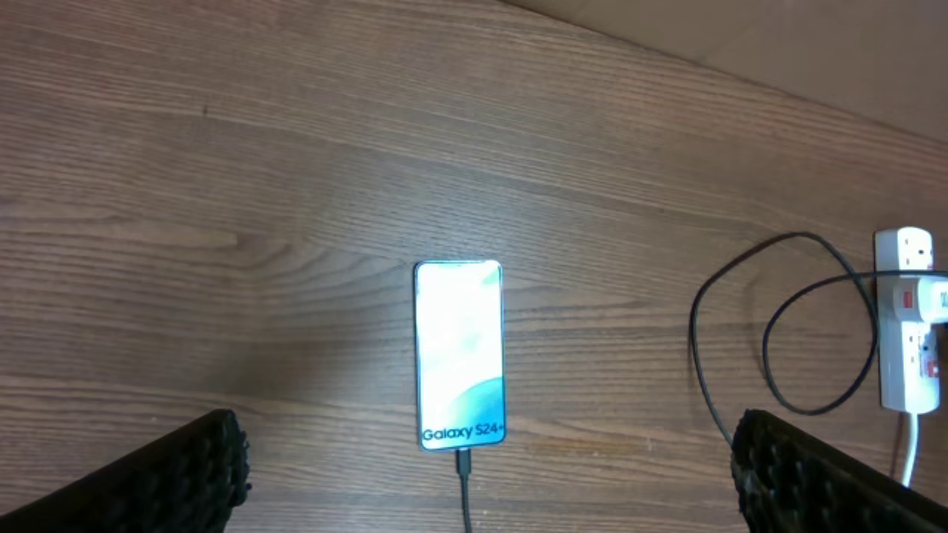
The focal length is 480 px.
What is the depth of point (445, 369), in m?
0.405
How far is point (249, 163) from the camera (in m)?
0.379
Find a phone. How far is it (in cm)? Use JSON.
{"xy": [459, 286], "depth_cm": 41.1}
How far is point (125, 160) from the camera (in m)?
0.356
